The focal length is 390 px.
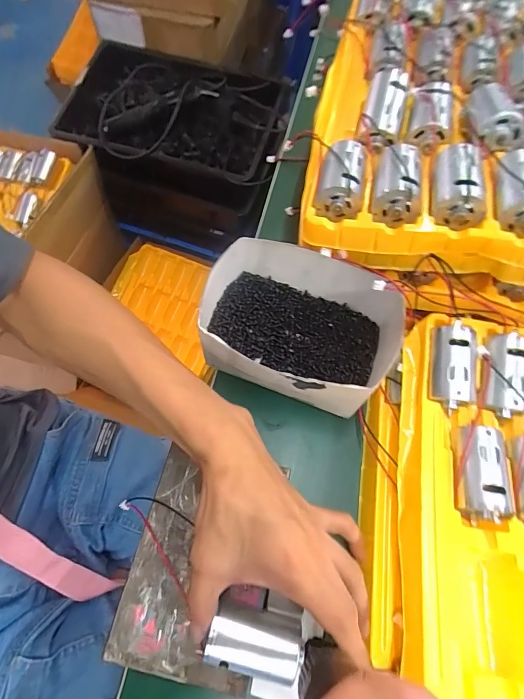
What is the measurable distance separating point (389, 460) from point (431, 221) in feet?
0.594

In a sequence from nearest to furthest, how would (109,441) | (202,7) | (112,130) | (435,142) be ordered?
(435,142), (109,441), (202,7), (112,130)

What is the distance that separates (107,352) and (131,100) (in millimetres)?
736

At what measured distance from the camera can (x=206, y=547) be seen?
23.1cm

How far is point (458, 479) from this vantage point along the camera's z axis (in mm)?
267

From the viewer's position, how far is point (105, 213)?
2.961ft

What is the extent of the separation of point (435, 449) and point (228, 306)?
202 millimetres

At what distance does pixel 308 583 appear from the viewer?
21.8 cm

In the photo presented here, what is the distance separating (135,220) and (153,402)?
76.6 cm

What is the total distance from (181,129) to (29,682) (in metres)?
0.867

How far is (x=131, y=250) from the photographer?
0.895 meters

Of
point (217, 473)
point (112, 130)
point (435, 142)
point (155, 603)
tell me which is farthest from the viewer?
point (112, 130)

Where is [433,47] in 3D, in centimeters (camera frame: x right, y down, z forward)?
(15.6, -27.4, 34.9)

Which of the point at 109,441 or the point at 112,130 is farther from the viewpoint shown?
the point at 112,130

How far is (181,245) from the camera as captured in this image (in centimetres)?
94.8

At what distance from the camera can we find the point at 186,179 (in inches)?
29.35

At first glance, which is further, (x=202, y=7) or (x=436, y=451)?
(x=202, y=7)

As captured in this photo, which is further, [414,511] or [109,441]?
[109,441]

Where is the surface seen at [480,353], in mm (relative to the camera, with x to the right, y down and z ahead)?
(171, 3, 302)

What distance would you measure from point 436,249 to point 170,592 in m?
0.312

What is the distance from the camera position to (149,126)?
0.789 m

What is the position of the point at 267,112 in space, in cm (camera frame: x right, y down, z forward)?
(1.0, -46.2, 75.2)

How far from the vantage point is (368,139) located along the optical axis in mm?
316
